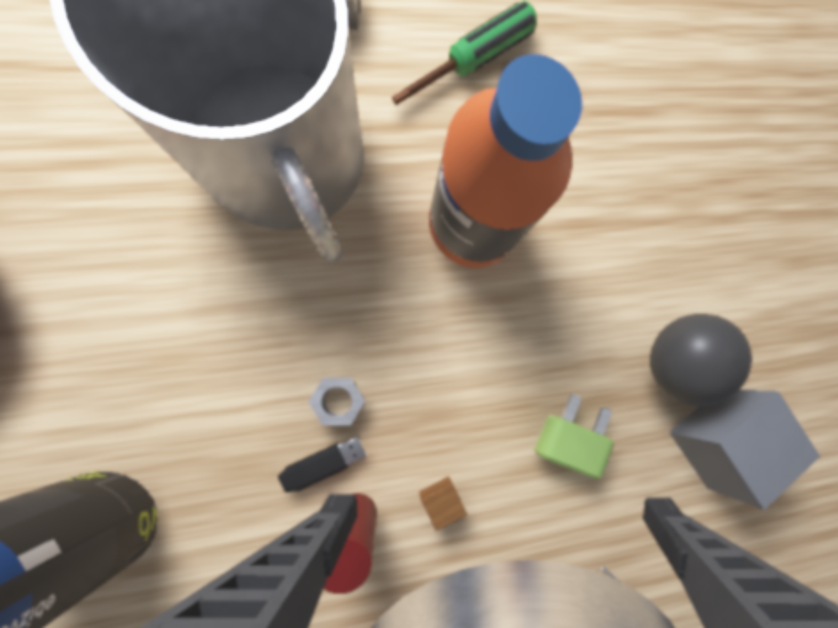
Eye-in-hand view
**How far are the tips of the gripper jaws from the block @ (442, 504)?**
Roughly 0.104 m.

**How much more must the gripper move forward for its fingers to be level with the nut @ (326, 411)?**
Roughly 0.097 m.

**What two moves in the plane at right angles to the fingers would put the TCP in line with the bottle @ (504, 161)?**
0.002 m right; 0.119 m up.

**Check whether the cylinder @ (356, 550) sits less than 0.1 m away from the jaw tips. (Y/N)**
Y.

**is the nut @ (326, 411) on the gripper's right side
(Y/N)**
N.

